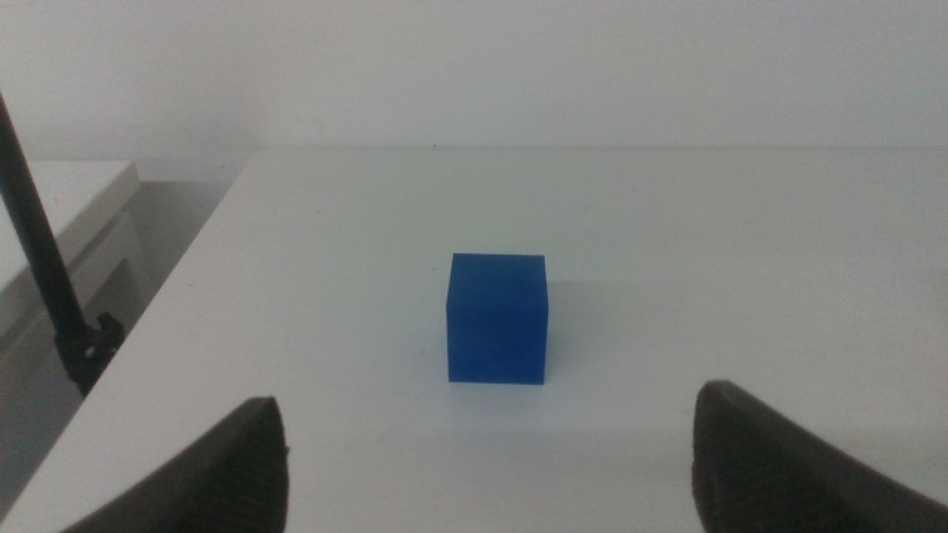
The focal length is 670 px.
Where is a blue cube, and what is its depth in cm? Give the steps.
Location: (499, 317)
Edges: (496, 255), (496, 382)
Size in pixels = 382 - 255 = 127 px
Real size ≈ 6.7 cm
Distance = focal length · real size / size in pixels = 670 · 6.7 / 127 = 35.3 cm
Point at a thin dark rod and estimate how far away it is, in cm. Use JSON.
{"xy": [45, 252], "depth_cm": 43.3}
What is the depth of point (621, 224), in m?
0.501
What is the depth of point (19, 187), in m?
0.404
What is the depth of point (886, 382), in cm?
35.2
